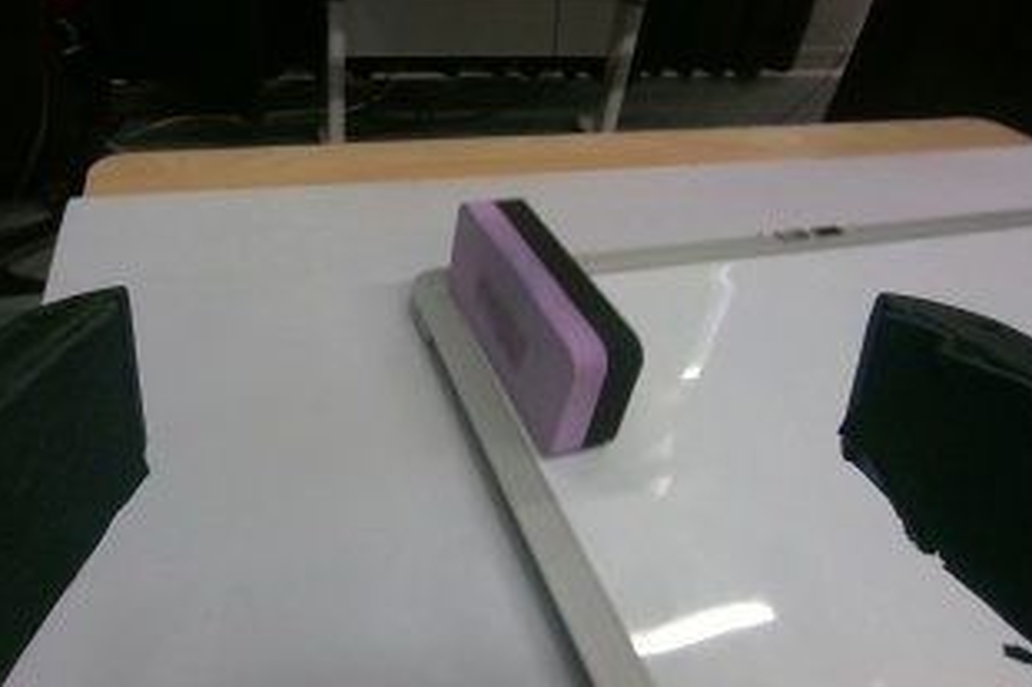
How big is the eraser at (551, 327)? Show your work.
True size ≈ 10.8 cm
Endpoints: (483, 202), (610, 435)
Size in pixels = sqrt((610 - 483)^2 + (435 - 202)^2) = 265 px
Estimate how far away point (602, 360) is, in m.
0.235
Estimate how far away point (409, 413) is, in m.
0.289
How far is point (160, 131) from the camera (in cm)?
183.9
